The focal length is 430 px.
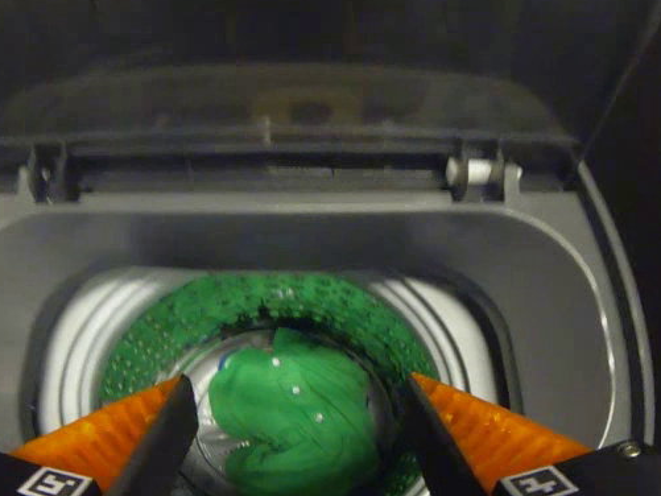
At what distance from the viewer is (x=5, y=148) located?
19.3 cm

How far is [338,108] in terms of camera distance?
0.202 metres

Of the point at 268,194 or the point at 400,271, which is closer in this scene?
the point at 268,194

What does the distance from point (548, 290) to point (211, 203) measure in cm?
18.8

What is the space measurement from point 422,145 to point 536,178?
0.074 metres

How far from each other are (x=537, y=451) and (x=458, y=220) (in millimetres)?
146

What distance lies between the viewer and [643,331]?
18.4 cm

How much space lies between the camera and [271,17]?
158 millimetres

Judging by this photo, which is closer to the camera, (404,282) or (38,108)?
(38,108)

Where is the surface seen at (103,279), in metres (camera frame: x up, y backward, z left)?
(-0.026, -0.250, 0.144)

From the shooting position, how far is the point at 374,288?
0.267 metres

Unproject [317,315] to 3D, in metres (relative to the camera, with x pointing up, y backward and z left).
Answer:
(-0.043, -0.236, 0.007)

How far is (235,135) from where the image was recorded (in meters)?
0.205

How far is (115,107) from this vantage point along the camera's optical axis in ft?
0.632

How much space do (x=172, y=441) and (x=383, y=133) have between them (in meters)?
0.184

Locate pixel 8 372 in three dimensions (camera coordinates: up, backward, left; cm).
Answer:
(-8.6, -18.3, 17.6)

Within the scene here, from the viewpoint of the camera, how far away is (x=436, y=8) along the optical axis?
0.512ft

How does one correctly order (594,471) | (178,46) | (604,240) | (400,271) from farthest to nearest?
(400,271), (604,240), (178,46), (594,471)

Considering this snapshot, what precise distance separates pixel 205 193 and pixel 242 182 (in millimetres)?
20

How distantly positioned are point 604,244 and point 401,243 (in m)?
0.118

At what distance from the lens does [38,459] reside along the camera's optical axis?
8.0 centimetres

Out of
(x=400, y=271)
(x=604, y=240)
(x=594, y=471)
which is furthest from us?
(x=400, y=271)

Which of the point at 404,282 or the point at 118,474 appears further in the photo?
the point at 404,282
